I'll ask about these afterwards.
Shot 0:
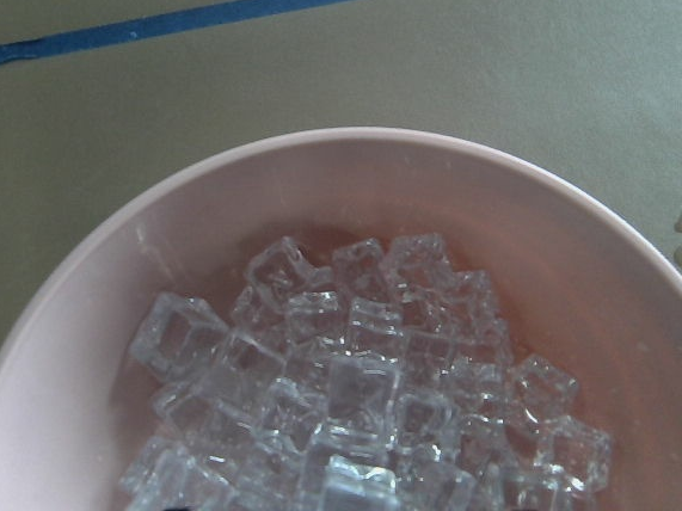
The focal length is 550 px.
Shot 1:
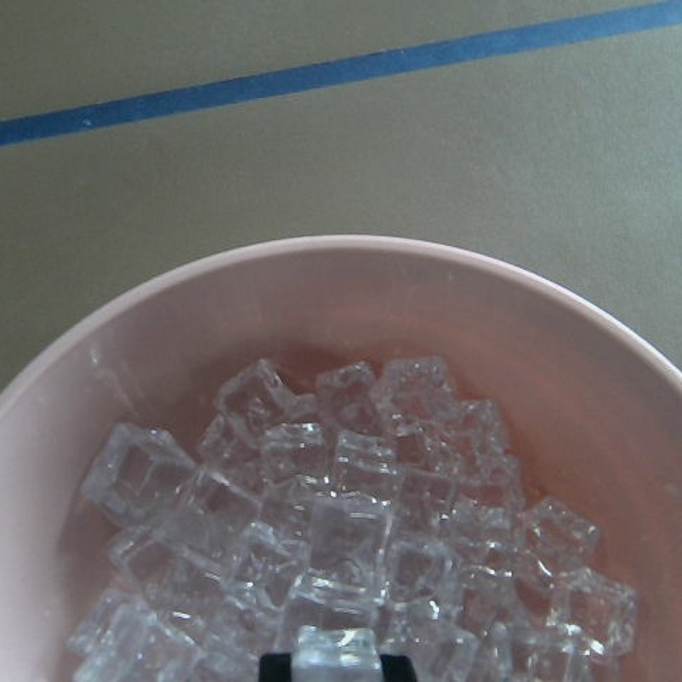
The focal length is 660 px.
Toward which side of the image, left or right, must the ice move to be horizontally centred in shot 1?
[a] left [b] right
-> b
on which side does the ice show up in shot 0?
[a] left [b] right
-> a
